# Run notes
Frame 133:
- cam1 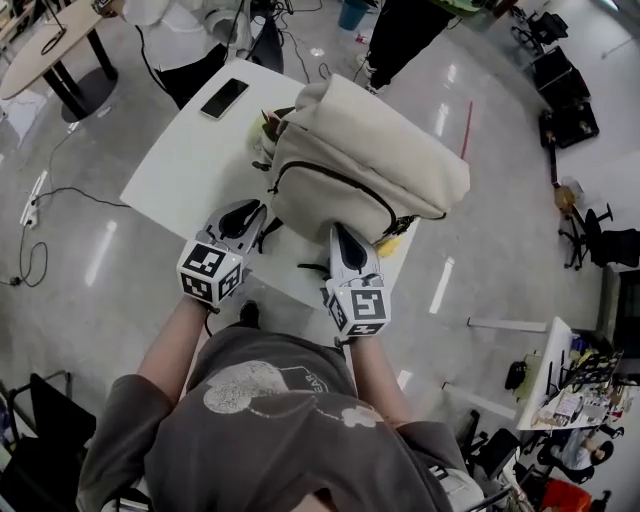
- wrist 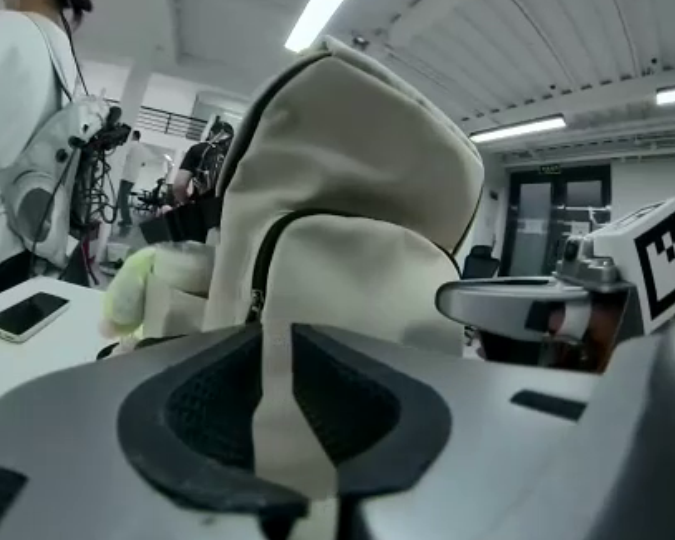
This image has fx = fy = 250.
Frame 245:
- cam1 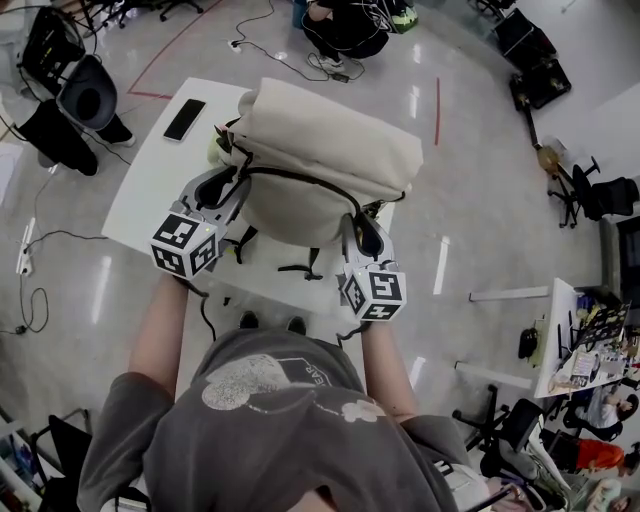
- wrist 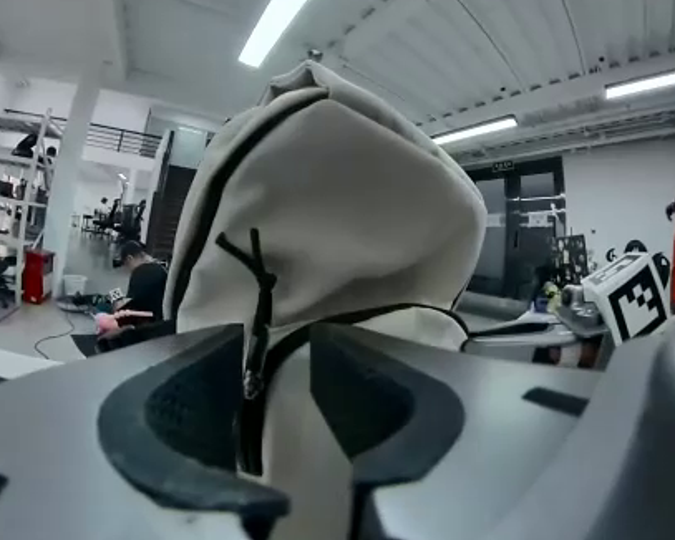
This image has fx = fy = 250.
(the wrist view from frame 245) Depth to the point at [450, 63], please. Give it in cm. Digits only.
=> 195.7
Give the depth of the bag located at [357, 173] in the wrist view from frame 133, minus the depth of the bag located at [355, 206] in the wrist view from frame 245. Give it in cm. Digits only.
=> 6.2
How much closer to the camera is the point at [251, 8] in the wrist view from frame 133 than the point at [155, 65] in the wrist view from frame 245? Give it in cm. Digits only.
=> 34.5
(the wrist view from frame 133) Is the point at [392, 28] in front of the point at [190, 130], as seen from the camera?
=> Yep
